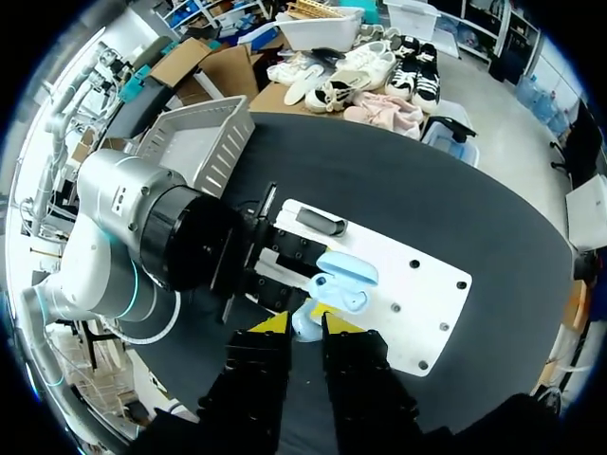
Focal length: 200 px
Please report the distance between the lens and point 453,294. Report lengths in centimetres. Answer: Maybe 21.0 centimetres.
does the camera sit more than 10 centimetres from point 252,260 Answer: yes
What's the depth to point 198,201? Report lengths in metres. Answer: The depth is 0.106 metres.
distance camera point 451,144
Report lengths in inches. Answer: 30.7 inches.
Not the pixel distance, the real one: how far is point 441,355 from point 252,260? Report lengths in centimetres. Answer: It's about 28.6 centimetres.
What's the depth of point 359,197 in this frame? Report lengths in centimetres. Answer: Around 27.5 centimetres.
